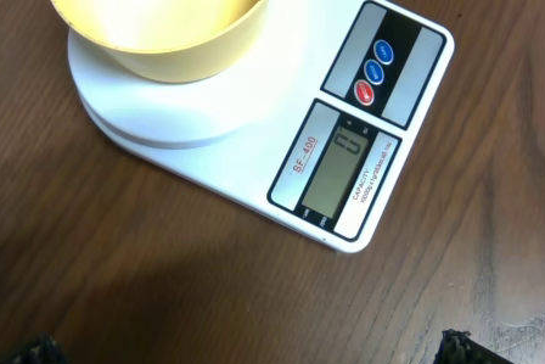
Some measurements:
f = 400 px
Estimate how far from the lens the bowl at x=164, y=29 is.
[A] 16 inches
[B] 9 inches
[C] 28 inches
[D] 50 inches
B
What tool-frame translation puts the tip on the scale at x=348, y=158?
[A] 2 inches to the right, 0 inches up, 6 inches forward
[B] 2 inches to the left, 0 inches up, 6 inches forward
A
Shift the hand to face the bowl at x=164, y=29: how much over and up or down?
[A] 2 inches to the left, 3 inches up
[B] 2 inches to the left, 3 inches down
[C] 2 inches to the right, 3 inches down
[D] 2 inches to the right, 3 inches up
A
